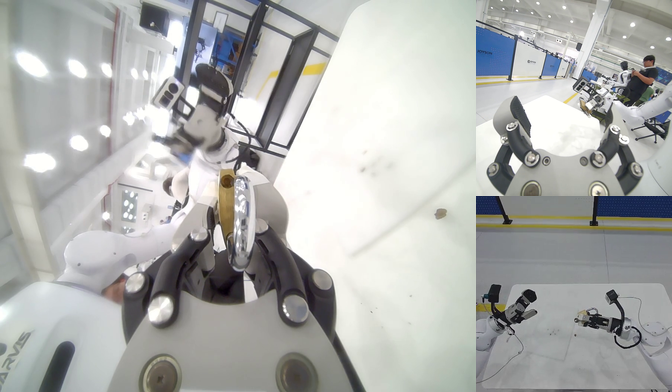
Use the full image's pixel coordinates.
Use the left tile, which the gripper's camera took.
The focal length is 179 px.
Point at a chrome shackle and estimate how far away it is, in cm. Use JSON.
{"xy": [242, 218], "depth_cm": 8.1}
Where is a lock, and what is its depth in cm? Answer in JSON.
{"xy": [225, 202], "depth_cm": 10.2}
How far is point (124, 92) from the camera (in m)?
4.432
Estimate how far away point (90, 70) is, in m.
3.401
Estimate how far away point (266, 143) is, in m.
1.359
